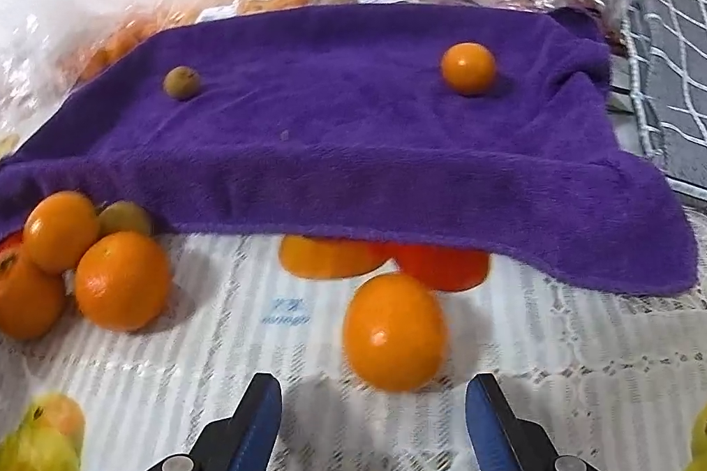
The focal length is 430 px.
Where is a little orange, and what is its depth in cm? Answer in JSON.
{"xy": [395, 331], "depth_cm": 11.4}
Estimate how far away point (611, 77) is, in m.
0.180
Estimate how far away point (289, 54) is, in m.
0.294
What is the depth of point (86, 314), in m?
0.136
